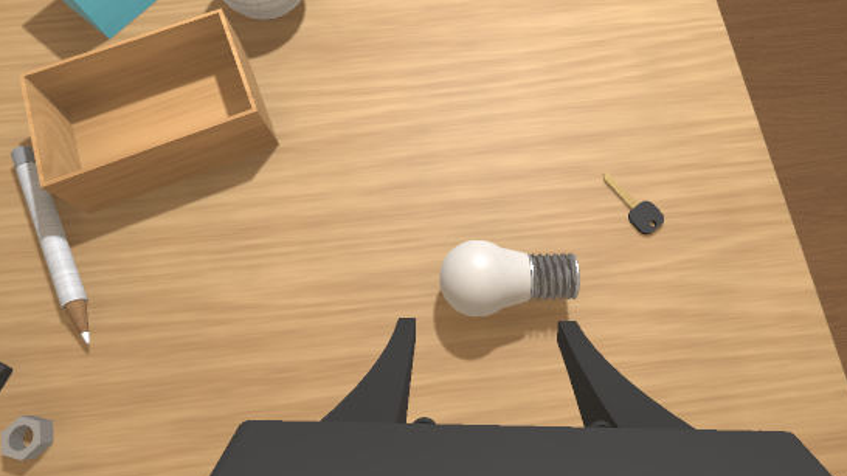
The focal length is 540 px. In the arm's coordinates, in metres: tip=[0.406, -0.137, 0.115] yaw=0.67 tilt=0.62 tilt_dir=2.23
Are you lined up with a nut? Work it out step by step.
Nut: at (17, 433)
Going straight down, the gripper lands at: (468, 359)
Offset right in the picture ≈ -0.237 m
Offset up in the picture ≈ -0.042 m
Picture right, in the arm's axes = (cos(yaw), sin(yaw)) = (cos(0.67), sin(0.67)) = (0.784, 0.621)
Picture up, in the arm's axes = (-sin(yaw), cos(yaw)) = (-0.621, 0.784)
Move = offset right × picture right + offset up × picture up = -0.237 × (0.784, 0.621) + (-0.042) × (-0.621, 0.784) = (-0.160, -0.180) m
Target = tip + move = (0.406, -0.137) + (-0.160, -0.180) = (0.246, -0.317) m
Length of the move = √((-0.160)² + (-0.180)²) = 0.241 m
Lined up (within 0.02 m)? 0.241 ≥ 0.02, so no
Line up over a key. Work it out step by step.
Key: at (638, 210)
Going straight down, the gripper lands at: (468, 359)
Offset right in the picture ≈ 0.103 m
Offset up in the picture ≈ 0.090 m
Picture right, in the arm's axes = (cos(yaw), sin(yaw)) = (cos(0.67), sin(0.67)) = (0.784, 0.621)
Picture up, in the arm's axes = (-sin(yaw), cos(yaw)) = (-0.621, 0.784)
Move = offset right × picture right + offset up × picture up = 0.103 × (0.784, 0.621) + 0.090 × (-0.621, 0.784) = (0.025, 0.135) m
Target = tip + move = (0.406, -0.137) + (0.025, 0.135) = (0.431, -0.002) m
Length of the move = √(0.025² + 0.135²) = 0.137 m
Lined up before moving (within 0.02 m)? 0.137 ≥ 0.02, so no
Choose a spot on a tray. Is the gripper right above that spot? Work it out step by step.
Tray: at (145, 110)
Going straight down, the gripper lands at: (468, 359)
Offset right in the picture ≈ -0.211 m
Offset up in the picture ≈ 0.153 m
Picture right, in the arm's axes = (cos(yaw), sin(yaw)) = (cos(0.67), sin(0.67)) = (0.784, 0.621)
Picture up, in the arm's axes = (-sin(yaw), cos(yaw)) = (-0.621, 0.784)
Move = offset right × picture right + offset up × picture up = -0.211 × (0.784, 0.621) + 0.153 × (-0.621, 0.784) = (-0.260, -0.011) m
Target = tip + move = (0.406, -0.137) + (-0.260, -0.011) = (0.146, -0.148) m
Length of the move = √((-0.260)² + (-0.011)²) = 0.260 m
Lined up (within 0.02 m)? 0.260 ≥ 0.02, so no
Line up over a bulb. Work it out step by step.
Bulb: at (504, 278)
Going straight down, the gripper lands at: (468, 359)
Offset right in the picture ≈ 0.018 m
Offset up in the picture ≈ 0.038 m
Picture right, in the arm's axes = (cos(yaw), sin(yaw)) = (cos(0.67), sin(0.67)) = (0.784, 0.621)
Picture up, in the arm's axes = (-sin(yaw), cos(yaw)) = (-0.621, 0.784)
Move = offset right × picture right + offset up × picture up = 0.018 × (0.784, 0.621) + 0.038 × (-0.621, 0.784) = (-0.009, 0.041) m
Target = tip + move = (0.406, -0.137) + (-0.009, 0.041) = (0.397, -0.096) m
Length of the move = √((-0.009)² + 0.041²) = 0.042 m
Lined up before moving (within 0.02 m)? 0.042 ≥ 0.02, so no
